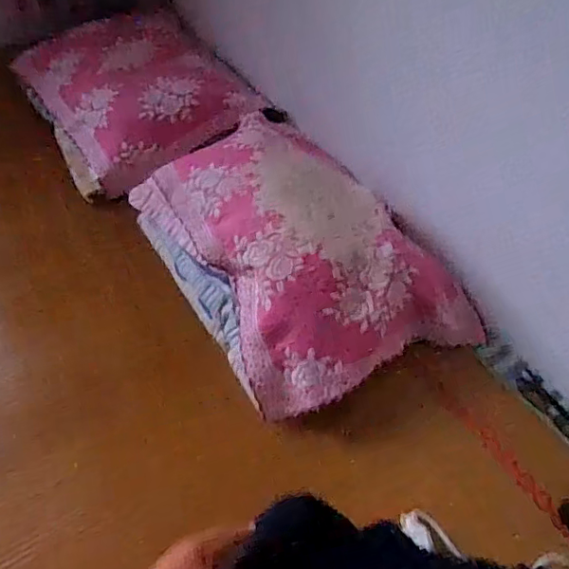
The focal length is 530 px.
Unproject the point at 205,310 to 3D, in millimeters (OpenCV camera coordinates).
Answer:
(-130, 43, 877)

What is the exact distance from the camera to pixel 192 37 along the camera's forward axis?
56.01 inches

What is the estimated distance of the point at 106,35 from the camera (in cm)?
129.5

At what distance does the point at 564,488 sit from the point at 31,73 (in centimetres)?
137.2

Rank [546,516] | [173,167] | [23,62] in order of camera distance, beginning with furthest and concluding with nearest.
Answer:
[23,62]
[173,167]
[546,516]

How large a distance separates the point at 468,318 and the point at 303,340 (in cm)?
29.3

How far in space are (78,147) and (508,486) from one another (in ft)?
3.287

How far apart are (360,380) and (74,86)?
0.949 m

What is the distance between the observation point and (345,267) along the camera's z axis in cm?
79.2

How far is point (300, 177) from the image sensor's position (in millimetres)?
895

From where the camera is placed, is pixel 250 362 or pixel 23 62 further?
pixel 23 62

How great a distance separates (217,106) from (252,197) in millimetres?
348

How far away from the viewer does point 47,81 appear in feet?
4.102

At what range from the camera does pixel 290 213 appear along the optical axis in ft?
2.757

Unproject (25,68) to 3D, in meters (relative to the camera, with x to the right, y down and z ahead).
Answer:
(-0.623, -0.518, 1.282)

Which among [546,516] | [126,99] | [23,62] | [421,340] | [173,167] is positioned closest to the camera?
[546,516]

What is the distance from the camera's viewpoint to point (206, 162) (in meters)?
0.946

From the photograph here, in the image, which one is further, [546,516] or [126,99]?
[126,99]

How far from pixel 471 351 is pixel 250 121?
606 mm

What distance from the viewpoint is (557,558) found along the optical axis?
681 mm

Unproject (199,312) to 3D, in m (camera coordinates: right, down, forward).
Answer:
(-0.141, 0.047, 0.889)

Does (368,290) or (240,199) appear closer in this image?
(368,290)

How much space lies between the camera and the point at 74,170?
113.2 centimetres
